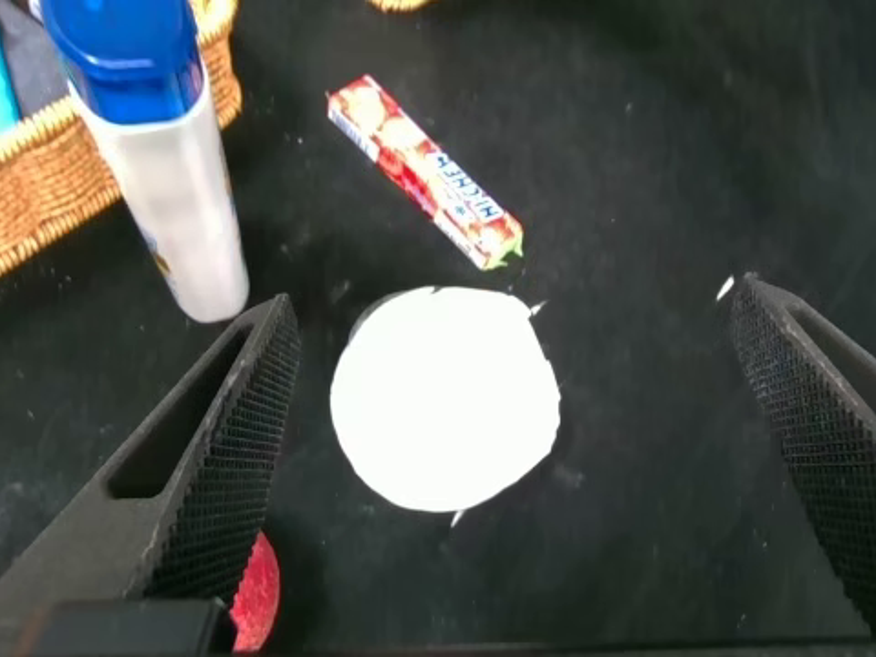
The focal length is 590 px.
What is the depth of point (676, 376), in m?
0.34
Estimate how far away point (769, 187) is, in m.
0.41
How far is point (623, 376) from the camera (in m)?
0.33
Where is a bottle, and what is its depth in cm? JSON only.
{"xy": [126, 46], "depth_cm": 13.5}
